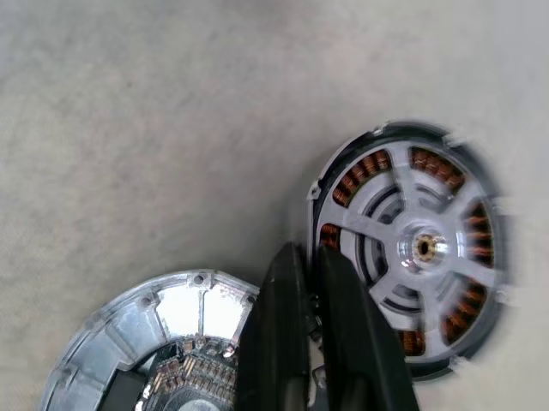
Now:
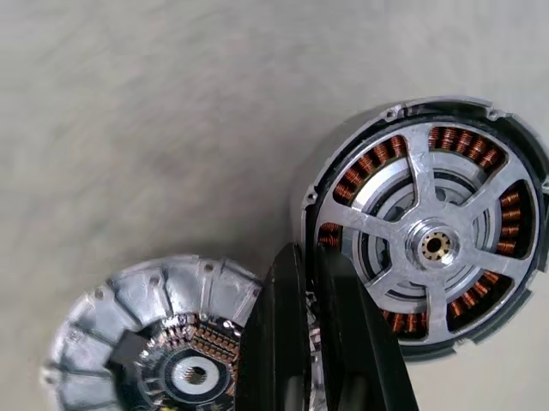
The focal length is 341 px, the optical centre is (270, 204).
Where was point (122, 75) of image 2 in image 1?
[57, 233]
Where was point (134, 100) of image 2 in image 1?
[81, 252]
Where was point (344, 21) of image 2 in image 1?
[279, 63]
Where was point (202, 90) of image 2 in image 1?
[150, 208]
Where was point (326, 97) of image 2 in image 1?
[289, 152]
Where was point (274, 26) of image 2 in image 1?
[203, 106]
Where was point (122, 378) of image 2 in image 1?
out of view
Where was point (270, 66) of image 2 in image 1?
[215, 149]
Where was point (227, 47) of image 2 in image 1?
[161, 150]
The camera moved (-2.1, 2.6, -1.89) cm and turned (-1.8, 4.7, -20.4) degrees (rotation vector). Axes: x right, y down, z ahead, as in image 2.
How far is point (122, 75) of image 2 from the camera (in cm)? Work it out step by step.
In image 1: (57, 233)
Lens distortion: small
Corrected for the turn = (57, 233) rotated by (1.8, -4.7, 20.4) degrees = (22, 138)
Disparity in x = 22 - 122 = -100 px
Pixels from centre = 22 - 270 = -248 px
Depth = (focal length · move right - pixels from centre · move ahead) / disparity = (341 · (-2.1) - (-248) · (-1.89)) / (-100) = (-716.1 - 468.72) / (-100) = -1184.82 / (-100) = 11.8 cm
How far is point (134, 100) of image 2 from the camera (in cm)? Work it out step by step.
In image 1: (81, 252)
Lens distortion: small
Corrected for the turn = (81, 252) rotated by (1.8, -4.7, 20.4) degrees = (40, 166)
Disparity in x = 40 - 134 = -94 px
Pixels from centre = 40 - 270 = -230 px
Depth = (focal length · move right - pixels from centre · move ahead) / disparity = (341 · (-2.1) - (-230) · (-1.89)) / (-94) = (-716.1 - 434.7) / (-94) = -1150.8 / (-94) = 12.2 cm
